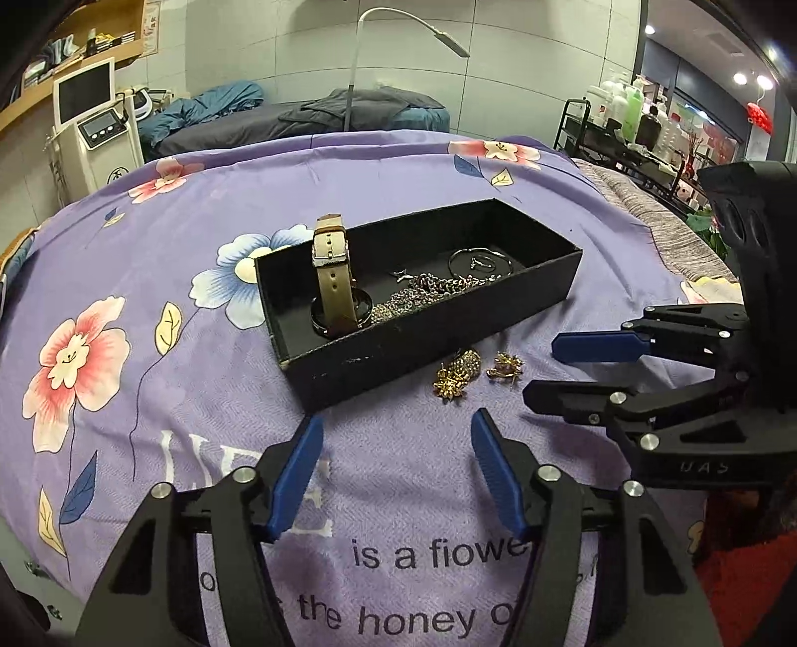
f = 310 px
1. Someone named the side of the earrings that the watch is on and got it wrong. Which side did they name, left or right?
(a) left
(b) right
(b) right
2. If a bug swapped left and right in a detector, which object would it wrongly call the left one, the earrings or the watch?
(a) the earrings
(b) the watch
(a) the earrings
